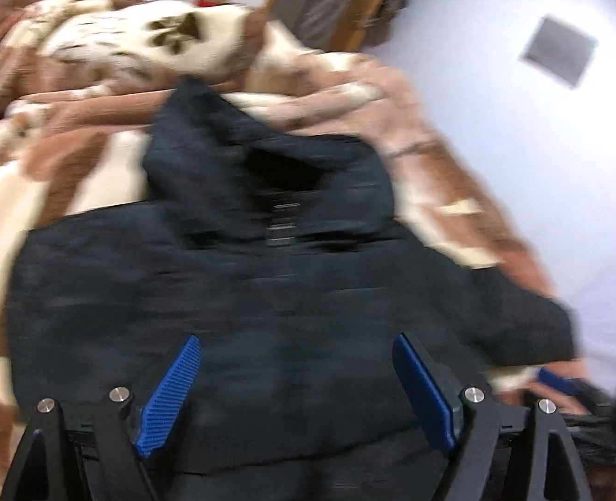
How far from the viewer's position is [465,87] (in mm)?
1309

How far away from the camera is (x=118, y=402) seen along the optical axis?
5.9 centimetres

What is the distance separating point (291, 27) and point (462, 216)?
276.1cm

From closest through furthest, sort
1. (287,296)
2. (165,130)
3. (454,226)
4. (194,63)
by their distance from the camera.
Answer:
(287,296) → (165,130) → (194,63) → (454,226)

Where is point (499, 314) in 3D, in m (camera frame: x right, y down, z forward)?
(0.272, 0.087, 0.331)

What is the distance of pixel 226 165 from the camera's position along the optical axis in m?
0.26

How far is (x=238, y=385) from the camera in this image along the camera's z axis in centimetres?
16.4

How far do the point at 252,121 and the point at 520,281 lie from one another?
0.57 meters

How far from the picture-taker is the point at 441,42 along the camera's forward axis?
1401 mm

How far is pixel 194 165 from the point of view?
0.825ft

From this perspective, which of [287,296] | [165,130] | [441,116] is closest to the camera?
[287,296]

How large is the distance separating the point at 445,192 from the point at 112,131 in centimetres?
68.3

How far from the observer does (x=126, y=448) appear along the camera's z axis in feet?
0.15

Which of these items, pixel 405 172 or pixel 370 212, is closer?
pixel 370 212

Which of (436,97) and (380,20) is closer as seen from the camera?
(436,97)

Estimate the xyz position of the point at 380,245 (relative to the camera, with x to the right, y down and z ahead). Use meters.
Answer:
(0.086, -0.006, 0.330)

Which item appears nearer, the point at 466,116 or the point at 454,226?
the point at 454,226

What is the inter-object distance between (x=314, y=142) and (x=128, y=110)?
0.31 metres

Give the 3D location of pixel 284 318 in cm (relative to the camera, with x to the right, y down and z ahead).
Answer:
(-1.8, 5.2, 21.3)

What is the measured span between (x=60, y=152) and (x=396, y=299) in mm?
472

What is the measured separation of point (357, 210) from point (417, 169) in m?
0.41

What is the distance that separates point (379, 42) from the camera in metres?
1.98

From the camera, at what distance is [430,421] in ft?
0.23
